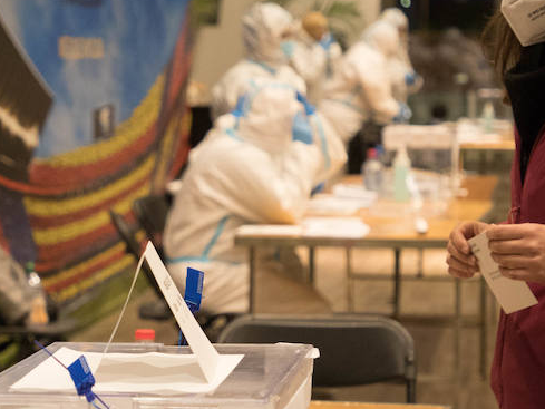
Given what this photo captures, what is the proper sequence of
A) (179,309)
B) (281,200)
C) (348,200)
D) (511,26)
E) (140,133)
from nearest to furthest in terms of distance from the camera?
(179,309)
(511,26)
(281,200)
(348,200)
(140,133)

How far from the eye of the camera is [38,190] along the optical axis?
6.55m

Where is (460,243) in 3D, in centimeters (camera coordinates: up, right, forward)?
(-6, 27, 205)

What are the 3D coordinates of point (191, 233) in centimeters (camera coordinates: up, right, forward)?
(-12, -33, 551)

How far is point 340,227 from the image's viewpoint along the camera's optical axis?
546 centimetres

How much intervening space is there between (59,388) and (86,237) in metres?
6.09

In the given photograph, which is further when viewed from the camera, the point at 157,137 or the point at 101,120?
the point at 157,137

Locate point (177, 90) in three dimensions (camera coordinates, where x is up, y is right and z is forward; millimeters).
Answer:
(820, -686, 9841)

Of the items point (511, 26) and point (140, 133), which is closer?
point (511, 26)

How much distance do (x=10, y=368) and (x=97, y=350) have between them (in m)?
0.13

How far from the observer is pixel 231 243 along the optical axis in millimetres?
5483

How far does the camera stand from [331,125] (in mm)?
11019

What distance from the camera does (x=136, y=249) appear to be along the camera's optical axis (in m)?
6.18

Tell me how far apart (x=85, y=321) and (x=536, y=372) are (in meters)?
5.78

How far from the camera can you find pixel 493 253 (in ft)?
6.11

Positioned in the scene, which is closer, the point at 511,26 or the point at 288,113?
the point at 511,26

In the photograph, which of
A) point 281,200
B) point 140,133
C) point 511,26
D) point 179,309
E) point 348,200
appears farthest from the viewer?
point 140,133

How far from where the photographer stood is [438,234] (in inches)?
211

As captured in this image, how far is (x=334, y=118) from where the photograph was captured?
1110 centimetres

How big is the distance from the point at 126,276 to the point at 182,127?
80.3 inches

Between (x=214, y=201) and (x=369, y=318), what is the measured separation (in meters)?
2.15

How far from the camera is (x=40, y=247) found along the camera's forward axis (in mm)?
6610

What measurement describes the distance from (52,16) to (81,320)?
1735 millimetres
